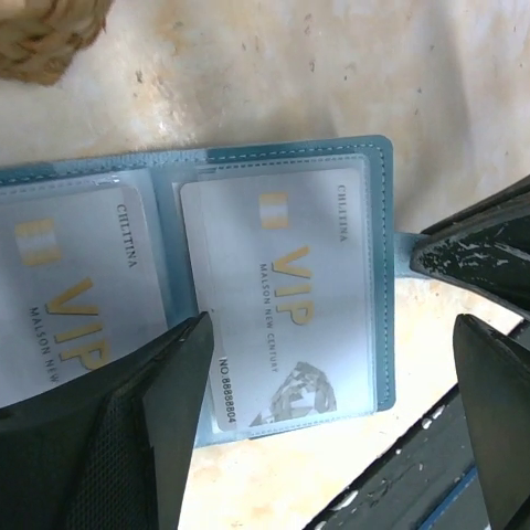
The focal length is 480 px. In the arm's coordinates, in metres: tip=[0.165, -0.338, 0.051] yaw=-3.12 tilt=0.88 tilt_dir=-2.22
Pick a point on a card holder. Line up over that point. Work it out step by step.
Card holder: at (19, 253)
Where the gripper would land: (306, 315)
Gap right in the picture: about -0.077 m
Gap up in the picture: about 0.027 m
Picture right, in the arm's axes = (cos(yaw), sin(yaw)) = (cos(-3.12), sin(-3.12)) = (-1.000, -0.022)
Picture up, in the arm's axes = (-sin(yaw), cos(yaw)) = (0.022, -1.000)
Move = gap right * picture right + gap up * picture up = -0.077 * (-1.000, -0.022) + 0.027 * (0.022, -1.000) = (0.078, -0.025) m
Goal = tip + move = (0.165, -0.338) + (0.078, -0.025) = (0.243, -0.363) m
Length of the move = sqrt(0.078^2 + (-0.025)^2) = 0.082 m
Lined up to begin with (within 0.02 m)? 0.082 >= 0.02, so no
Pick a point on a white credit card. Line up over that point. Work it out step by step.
White credit card: at (276, 226)
Where the gripper would land: (306, 315)
Gap right in the picture: about -0.009 m
Gap up in the picture: about 0.030 m
Picture right, in the arm's axes = (cos(yaw), sin(yaw)) = (cos(-3.12), sin(-3.12)) = (-1.000, -0.022)
Picture up, in the arm's axes = (-sin(yaw), cos(yaw)) = (0.022, -1.000)
Move = gap right * picture right + gap up * picture up = -0.009 * (-1.000, -0.022) + 0.030 * (0.022, -1.000) = (0.010, -0.030) m
Goal = tip + move = (0.165, -0.338) + (0.010, -0.030) = (0.175, -0.368) m
Length of the move = sqrt(0.010^2 + (-0.030)^2) = 0.032 m
Lined up to begin with (within 0.02 m)? 0.032 >= 0.02, so no
